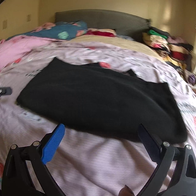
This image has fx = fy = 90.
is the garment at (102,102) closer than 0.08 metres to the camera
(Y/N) N
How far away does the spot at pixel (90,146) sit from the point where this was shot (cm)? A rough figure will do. 13 centimetres
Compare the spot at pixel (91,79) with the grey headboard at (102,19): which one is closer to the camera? the spot at pixel (91,79)
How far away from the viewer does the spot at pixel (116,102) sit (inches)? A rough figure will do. 7 inches
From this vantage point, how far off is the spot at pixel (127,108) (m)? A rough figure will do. 0.18 metres
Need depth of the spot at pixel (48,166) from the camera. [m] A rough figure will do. 0.10 metres
